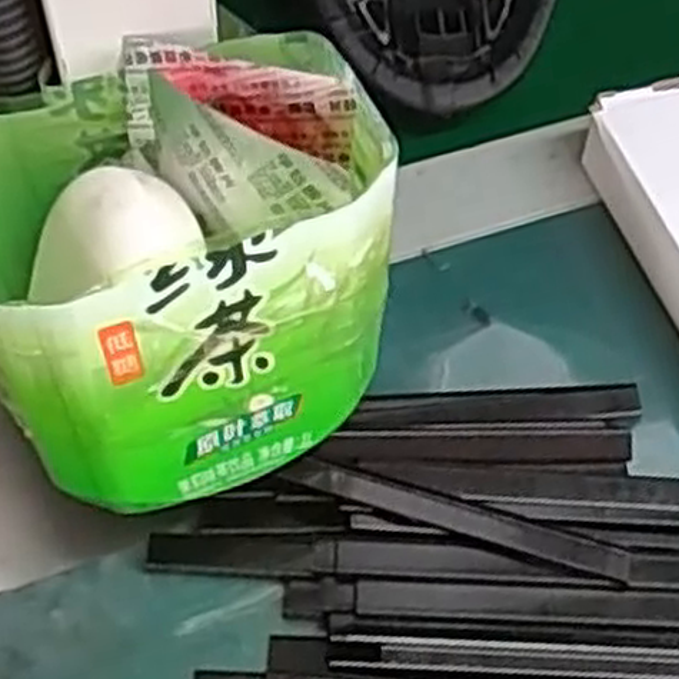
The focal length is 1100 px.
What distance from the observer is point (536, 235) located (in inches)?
16.29

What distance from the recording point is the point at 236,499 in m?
0.341

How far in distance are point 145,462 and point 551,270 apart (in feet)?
0.625

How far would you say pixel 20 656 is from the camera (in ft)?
1.052

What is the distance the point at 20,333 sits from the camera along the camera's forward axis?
0.237 meters

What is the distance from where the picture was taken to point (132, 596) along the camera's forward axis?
0.331 m

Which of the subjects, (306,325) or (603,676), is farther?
(603,676)

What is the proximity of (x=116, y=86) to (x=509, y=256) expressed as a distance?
180mm

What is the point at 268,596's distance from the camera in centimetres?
32.9

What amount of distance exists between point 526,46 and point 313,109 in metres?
0.188

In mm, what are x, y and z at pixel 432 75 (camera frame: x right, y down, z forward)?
(36, -104, 428)

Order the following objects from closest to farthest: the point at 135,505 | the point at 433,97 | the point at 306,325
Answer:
the point at 306,325
the point at 135,505
the point at 433,97

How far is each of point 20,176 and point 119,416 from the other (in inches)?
2.94

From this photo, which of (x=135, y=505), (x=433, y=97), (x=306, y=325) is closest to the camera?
(x=306, y=325)

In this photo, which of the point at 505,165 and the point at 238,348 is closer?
the point at 238,348

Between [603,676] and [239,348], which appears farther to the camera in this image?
[603,676]

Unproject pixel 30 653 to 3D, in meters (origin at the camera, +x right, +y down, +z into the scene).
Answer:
(-0.090, 0.092, 0.322)

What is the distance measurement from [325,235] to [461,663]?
0.143 m

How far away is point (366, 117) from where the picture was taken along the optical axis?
0.876 ft

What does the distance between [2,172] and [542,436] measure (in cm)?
18.6

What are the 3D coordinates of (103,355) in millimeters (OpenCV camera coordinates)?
(-52, 3, 244)

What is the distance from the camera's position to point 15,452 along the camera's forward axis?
1.191 feet

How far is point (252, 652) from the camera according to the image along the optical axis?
0.321 meters
